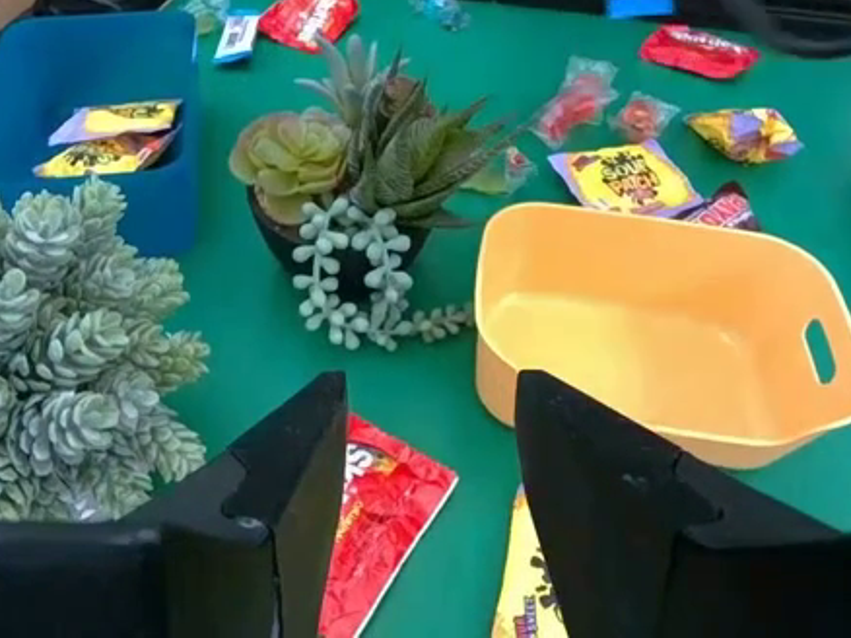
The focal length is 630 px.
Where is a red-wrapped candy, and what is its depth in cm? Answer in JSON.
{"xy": [684, 47], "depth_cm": 52.3}
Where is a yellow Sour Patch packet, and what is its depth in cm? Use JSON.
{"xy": [105, 121], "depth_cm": 41.4}
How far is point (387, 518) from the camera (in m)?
0.259
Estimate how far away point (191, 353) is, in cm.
22.3
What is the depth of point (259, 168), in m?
0.304
